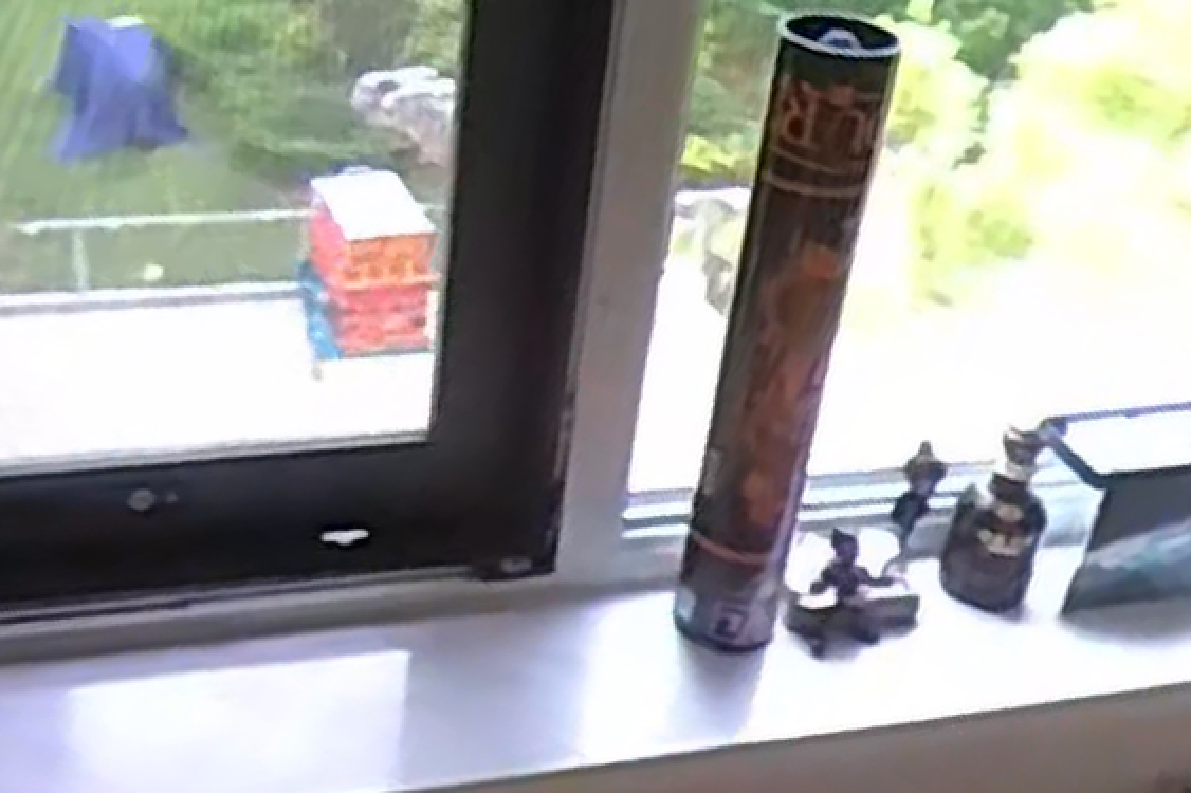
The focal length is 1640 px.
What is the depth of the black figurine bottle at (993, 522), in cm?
110.0
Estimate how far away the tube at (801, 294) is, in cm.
95.9
